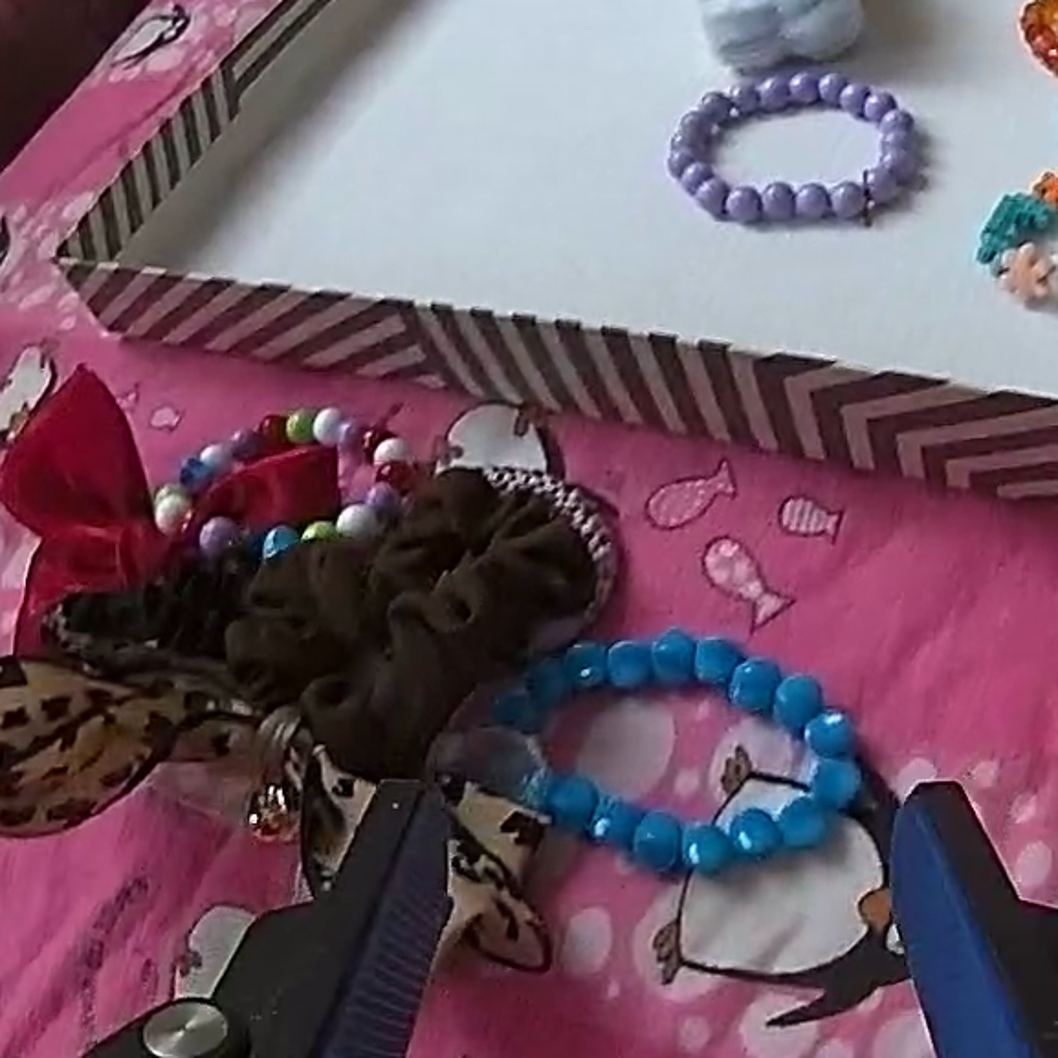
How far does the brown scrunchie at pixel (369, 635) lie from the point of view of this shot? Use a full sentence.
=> From where the picture was taken, the brown scrunchie at pixel (369, 635) is about 8.5 inches away.
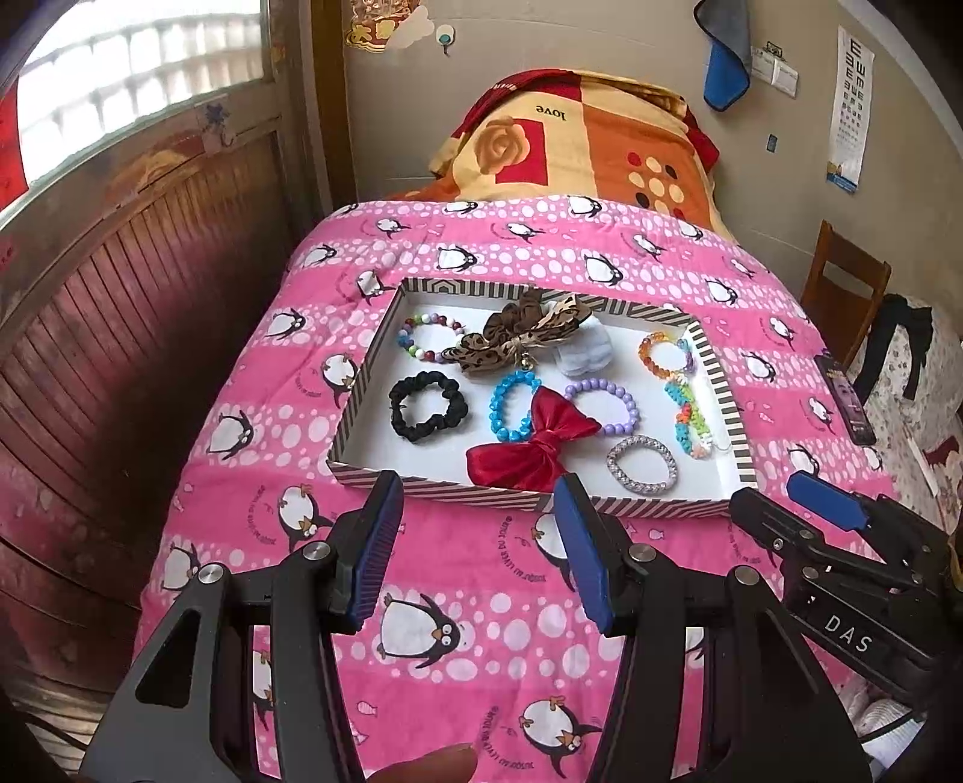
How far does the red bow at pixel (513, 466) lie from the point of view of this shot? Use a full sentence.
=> From where the picture was taken, the red bow at pixel (513, 466) is about 9.9 inches away.
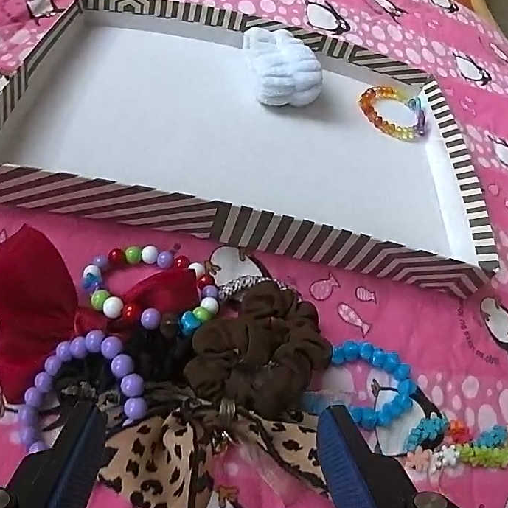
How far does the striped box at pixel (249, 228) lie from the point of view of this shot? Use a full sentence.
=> From where the picture was taken, the striped box at pixel (249, 228) is about 9.4 inches away.
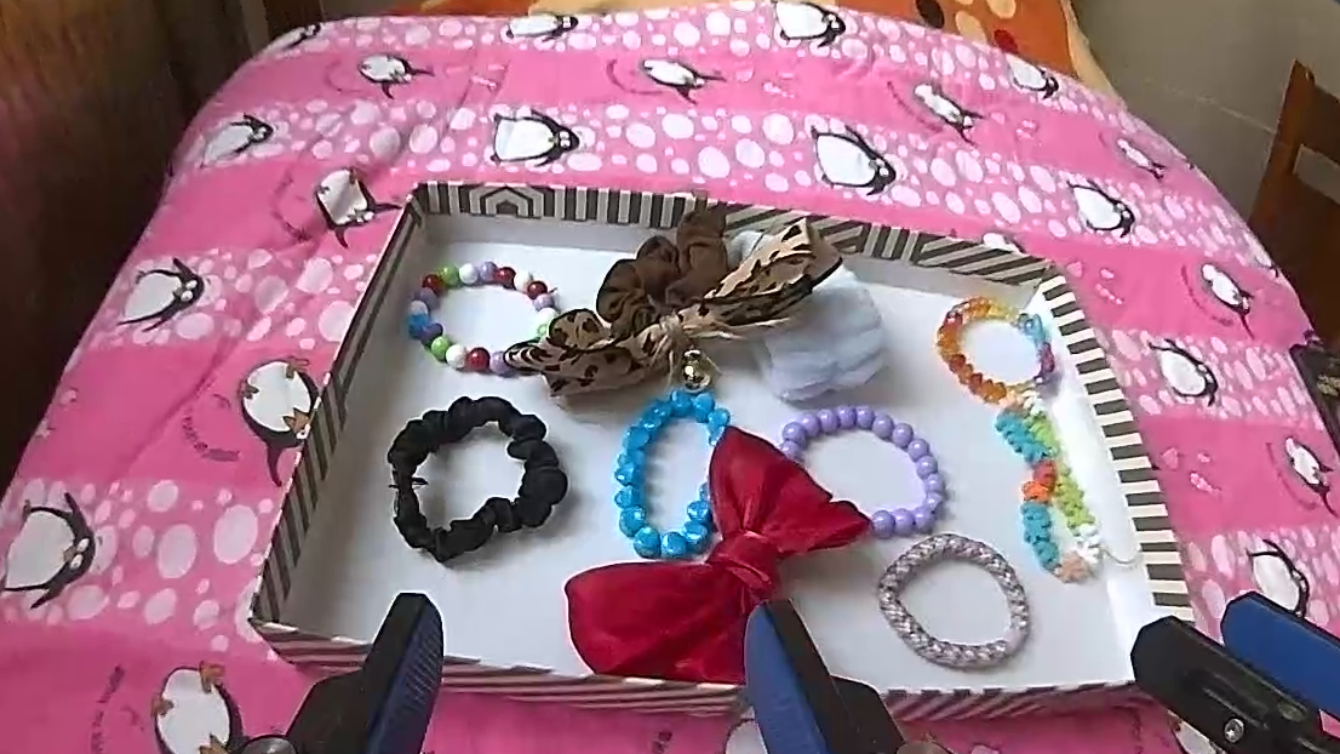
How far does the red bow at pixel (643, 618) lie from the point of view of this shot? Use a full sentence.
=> From where the picture was taken, the red bow at pixel (643, 618) is about 8.8 inches away.
